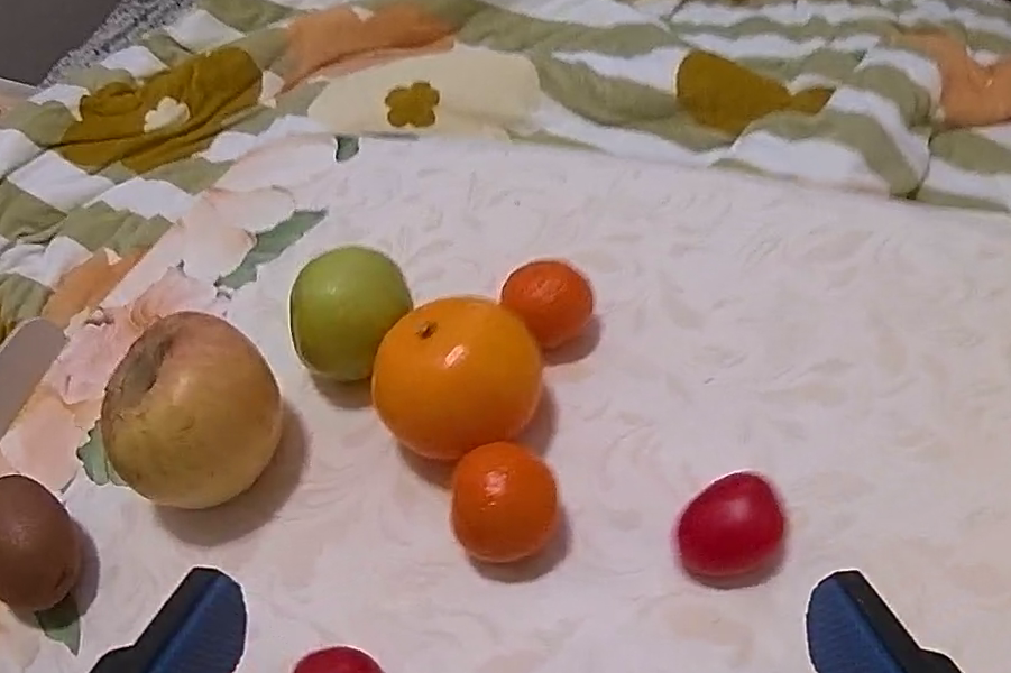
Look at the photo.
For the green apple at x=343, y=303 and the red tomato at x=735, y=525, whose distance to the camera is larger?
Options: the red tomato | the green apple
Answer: the green apple
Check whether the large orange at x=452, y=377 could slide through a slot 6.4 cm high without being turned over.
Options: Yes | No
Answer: Yes
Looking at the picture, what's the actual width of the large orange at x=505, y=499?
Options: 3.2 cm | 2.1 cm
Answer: 3.2 cm
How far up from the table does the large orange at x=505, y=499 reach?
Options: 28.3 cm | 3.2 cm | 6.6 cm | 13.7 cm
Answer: 3.2 cm
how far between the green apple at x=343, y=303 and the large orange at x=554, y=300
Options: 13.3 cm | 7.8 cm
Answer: 7.8 cm
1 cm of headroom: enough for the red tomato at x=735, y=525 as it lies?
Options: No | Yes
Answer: No
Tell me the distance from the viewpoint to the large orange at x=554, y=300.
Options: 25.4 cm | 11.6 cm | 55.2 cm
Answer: 25.4 cm
